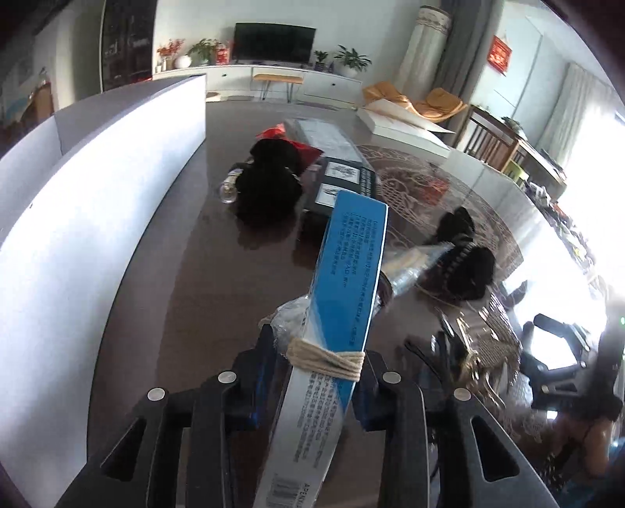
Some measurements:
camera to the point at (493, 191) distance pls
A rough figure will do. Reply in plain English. The point at (493, 191) sits about 0.42 m away.
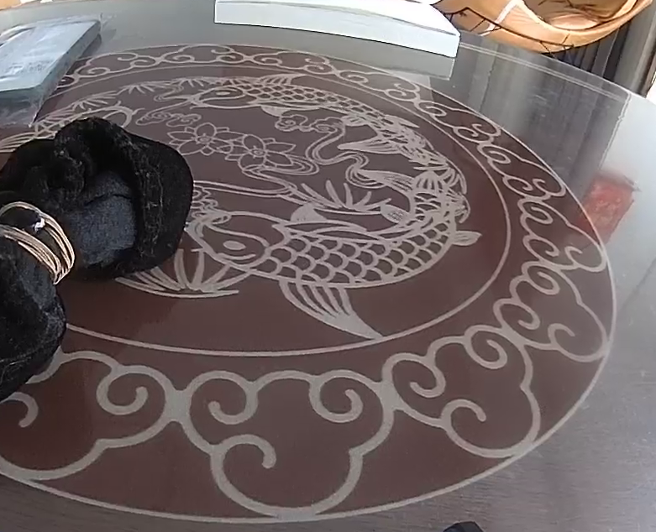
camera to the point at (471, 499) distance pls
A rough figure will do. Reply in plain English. The point at (471, 499) sits about 0.12 m away.
